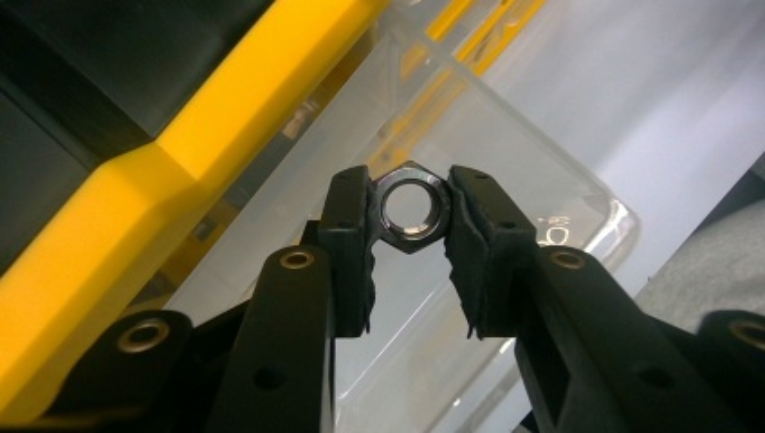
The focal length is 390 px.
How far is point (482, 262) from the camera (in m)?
0.085
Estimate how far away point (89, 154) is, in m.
0.076
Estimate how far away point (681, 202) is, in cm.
37.7
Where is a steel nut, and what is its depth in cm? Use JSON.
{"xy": [432, 231], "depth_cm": 11.4}
